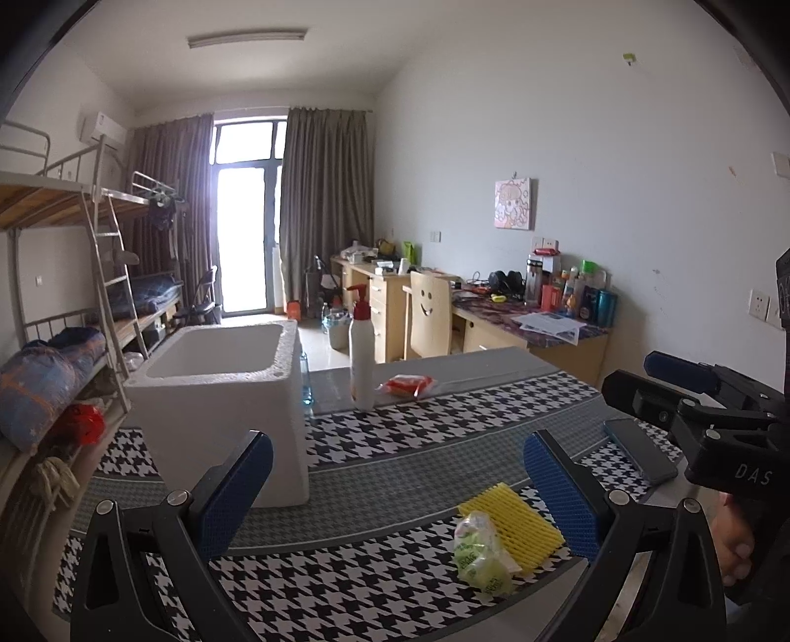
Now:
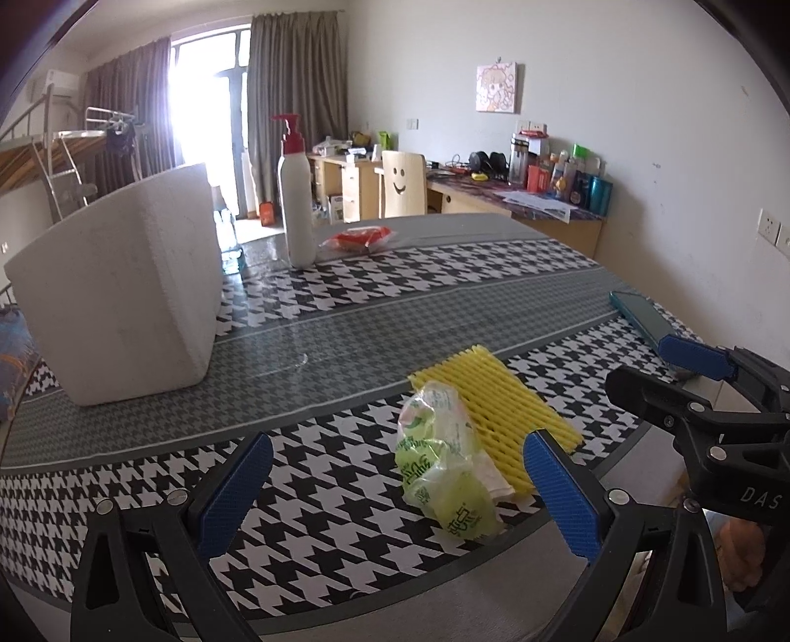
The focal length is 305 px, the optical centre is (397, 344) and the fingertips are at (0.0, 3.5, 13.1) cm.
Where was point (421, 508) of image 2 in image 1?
[468, 582]
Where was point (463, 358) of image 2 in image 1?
[491, 492]
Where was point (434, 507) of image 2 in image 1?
[477, 579]
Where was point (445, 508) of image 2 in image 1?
[483, 579]
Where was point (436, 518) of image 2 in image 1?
[477, 586]
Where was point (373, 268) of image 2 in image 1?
[421, 415]
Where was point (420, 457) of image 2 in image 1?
[470, 553]
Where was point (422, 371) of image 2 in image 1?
[466, 502]
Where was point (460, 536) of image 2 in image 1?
[492, 594]
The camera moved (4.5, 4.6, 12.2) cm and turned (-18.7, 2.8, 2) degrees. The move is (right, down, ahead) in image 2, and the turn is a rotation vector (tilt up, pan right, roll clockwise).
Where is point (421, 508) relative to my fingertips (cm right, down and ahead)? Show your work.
In image 1: (468, 582)
Lens distortion: too large to triangulate
Estimated depth ≈ 13.9 cm
Right of the camera ≈ 1.2 cm
Down from the camera ≈ 8.4 cm
Offset = (right, down, depth) - fingertips = (1.2, 8.4, 13.9) - (0.0, 3.5, 13.1) = (1.2, 4.9, 0.8) cm
Is that point where the fingertips would close? no
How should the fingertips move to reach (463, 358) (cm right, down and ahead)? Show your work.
In image 1: (491, 492)
Lens distortion: too large to triangulate
Estimated depth ≈ 22.1 cm
Right of the camera = (x - centre x) × depth / focal length = (463 - 397) × 22.1 / 305 = 4.8 cm
Down from the camera = (y - centre y) × depth / focal length = (358 - 344) × 22.1 / 305 = 1.0 cm
Offset = (right, down, depth) - fingertips = (4.8, 1.0, 22.1) - (0.0, 3.5, 13.1) = (4.8, -2.5, 9.0) cm
Is that point where the fingertips would close? no
